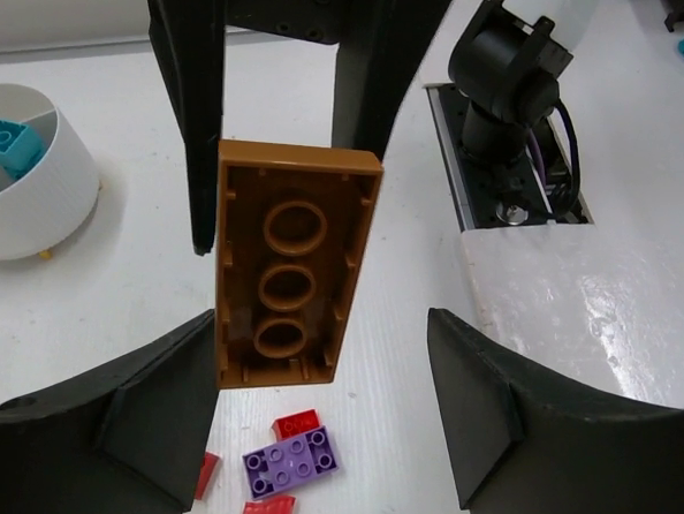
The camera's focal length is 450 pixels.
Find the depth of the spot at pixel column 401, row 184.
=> roughly 18.1 inches
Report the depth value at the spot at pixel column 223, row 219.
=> roughly 3.4 inches
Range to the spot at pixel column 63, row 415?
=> roughly 2.6 inches
